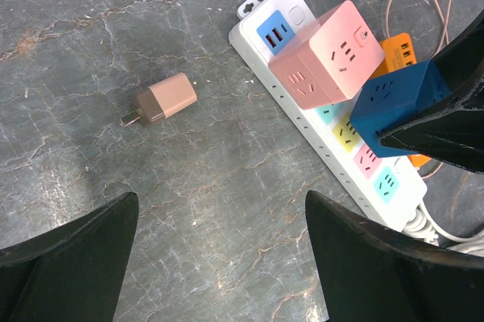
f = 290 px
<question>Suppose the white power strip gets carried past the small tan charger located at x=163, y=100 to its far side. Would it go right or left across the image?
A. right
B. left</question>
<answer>B</answer>
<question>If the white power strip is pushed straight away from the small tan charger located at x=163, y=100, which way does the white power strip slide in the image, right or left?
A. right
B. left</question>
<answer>A</answer>
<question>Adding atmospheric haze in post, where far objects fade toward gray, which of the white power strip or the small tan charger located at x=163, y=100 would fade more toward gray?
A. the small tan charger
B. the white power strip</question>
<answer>B</answer>
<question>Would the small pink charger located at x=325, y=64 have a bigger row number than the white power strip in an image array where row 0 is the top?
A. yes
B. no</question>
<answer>B</answer>
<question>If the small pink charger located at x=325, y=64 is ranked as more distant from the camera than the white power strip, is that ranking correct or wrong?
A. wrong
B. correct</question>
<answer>A</answer>
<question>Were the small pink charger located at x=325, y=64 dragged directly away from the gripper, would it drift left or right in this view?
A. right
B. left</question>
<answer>A</answer>
